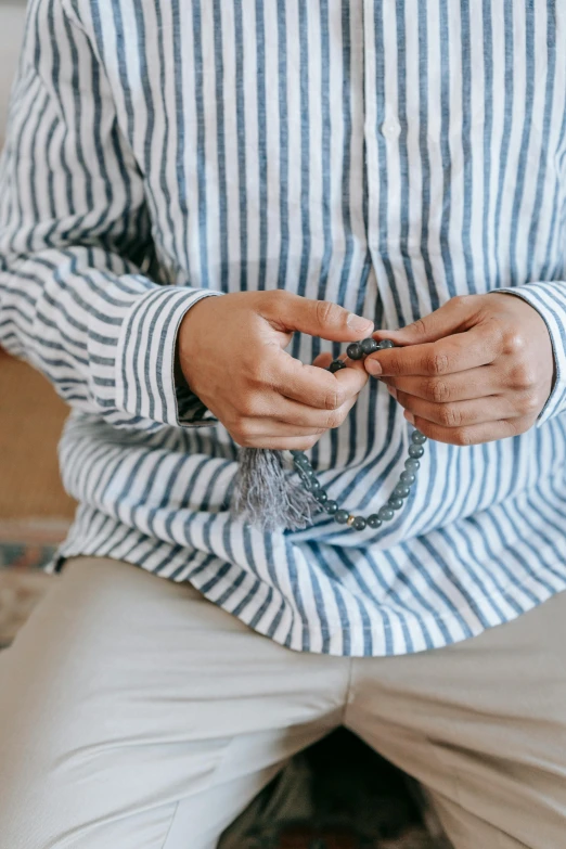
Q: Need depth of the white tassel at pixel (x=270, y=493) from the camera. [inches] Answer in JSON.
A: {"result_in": 31.9}
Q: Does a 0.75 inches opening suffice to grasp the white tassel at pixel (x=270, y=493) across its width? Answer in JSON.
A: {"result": false}
